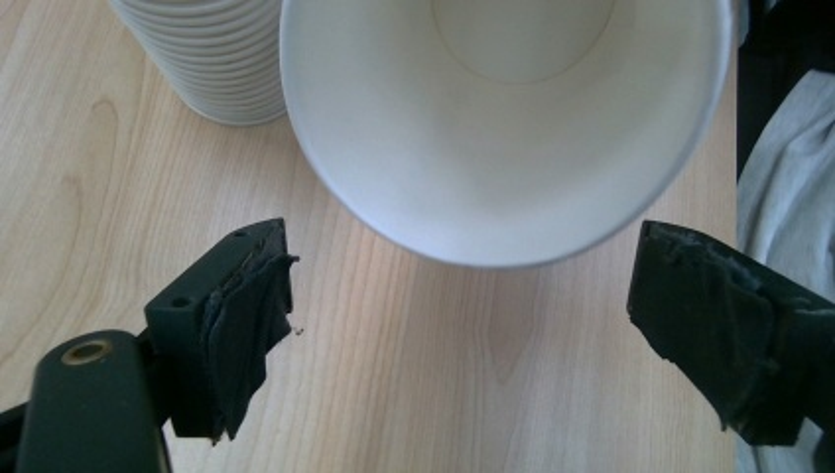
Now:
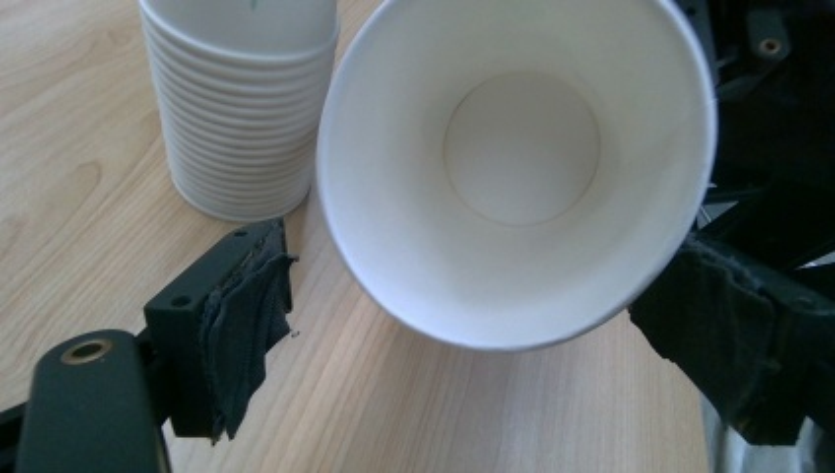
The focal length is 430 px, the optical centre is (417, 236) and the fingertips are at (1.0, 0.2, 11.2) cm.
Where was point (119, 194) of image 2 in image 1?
[140, 126]
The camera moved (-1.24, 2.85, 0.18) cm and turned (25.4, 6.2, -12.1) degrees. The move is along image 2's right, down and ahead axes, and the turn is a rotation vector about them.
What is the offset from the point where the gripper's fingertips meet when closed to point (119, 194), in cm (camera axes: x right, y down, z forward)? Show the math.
Same point in image 1: (140, 126)
Lens distortion: small
Corrected for the turn = (140, 126) rotated by (-25.4, -6.2, 12.1) degrees = (94, 255)
Shift in y = 255 - 194 = 61 px
Pixels from centre = 255 - 236 = 19 px
Depth = (focal length * move down - pixels from centre * move ahead) / shift = (430 * 2.85 - 19 * 0.18) / 61 = (1225.5 - 3.42) / 61 = 1222.08 / 61 = 20.0 cm
Right of the camera: about -14.1 cm
Down from the camera: about -2.0 cm
Offset = (right, down, depth) - fingertips = (-14.1, -2.0, 20.0) - (1.0, 0.2, 11.2) = (-15.1, -2.2, 8.8) cm
Between the fingers? no
